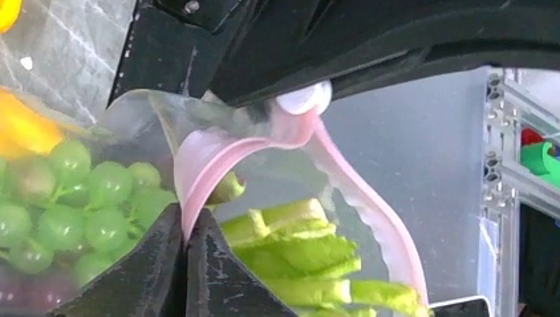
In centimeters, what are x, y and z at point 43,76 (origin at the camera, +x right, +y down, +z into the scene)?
(-19.2, -6.7, 44.3)

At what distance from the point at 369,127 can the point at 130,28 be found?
11.63 inches

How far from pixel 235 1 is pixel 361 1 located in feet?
1.386

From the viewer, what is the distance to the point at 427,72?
0.177m

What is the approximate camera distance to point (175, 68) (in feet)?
1.695

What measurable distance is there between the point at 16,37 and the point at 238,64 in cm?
32.4

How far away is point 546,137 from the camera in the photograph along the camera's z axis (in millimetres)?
893

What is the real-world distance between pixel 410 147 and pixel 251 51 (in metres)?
0.544

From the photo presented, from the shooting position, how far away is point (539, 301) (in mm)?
1015

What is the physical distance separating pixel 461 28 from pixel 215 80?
80 mm

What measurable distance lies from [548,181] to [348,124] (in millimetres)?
385

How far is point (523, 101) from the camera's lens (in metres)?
0.852

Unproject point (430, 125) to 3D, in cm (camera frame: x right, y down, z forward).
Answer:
(18.3, -4.1, 73.2)

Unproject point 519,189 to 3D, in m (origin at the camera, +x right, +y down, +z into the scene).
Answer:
(0.320, 0.041, 0.816)

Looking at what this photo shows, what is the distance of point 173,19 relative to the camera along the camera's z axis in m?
0.525

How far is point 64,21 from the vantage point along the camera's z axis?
0.462 meters

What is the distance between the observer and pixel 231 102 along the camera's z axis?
0.617ft

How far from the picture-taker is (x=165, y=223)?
124 mm
